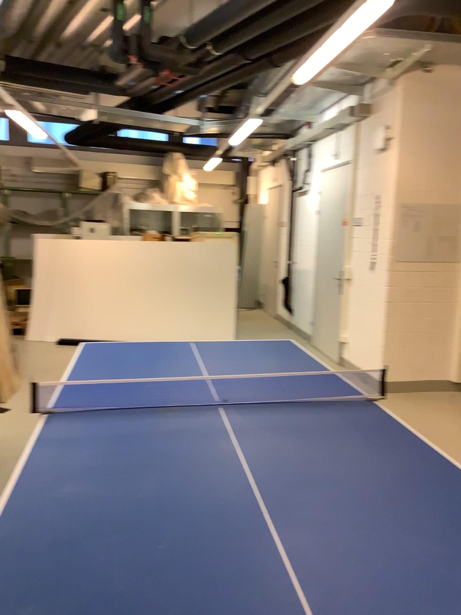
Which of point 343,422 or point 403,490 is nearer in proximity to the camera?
point 403,490

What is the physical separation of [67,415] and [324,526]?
1223mm

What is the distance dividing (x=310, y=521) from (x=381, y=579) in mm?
264

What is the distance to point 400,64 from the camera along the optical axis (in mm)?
4383

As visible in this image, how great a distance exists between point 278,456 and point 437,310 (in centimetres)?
361

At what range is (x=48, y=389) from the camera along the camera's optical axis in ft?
7.26

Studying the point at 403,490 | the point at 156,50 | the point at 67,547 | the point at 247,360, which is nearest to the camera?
the point at 67,547

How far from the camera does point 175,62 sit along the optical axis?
4.34m

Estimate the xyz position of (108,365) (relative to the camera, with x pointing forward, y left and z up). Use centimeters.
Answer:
(286, 68, -36)

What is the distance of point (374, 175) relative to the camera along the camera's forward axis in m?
4.84

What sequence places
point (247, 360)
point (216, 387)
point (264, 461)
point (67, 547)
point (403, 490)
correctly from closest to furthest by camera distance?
point (67, 547), point (403, 490), point (264, 461), point (216, 387), point (247, 360)

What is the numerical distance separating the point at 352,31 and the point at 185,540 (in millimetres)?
2952

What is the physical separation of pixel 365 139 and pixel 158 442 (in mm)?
3945

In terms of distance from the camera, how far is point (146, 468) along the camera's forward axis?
5.59 ft

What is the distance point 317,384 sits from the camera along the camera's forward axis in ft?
8.01

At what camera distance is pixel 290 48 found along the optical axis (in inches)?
164

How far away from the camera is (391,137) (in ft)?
15.5

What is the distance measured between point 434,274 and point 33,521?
435 centimetres

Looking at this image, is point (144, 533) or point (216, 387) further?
point (216, 387)

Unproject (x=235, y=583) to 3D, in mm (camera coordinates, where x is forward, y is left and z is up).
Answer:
(1168, -13, -646)

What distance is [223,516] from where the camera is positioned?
144 cm

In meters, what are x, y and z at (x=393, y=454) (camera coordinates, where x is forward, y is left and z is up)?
(1.86, -0.60, -0.56)

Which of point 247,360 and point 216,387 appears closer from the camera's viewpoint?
point 216,387
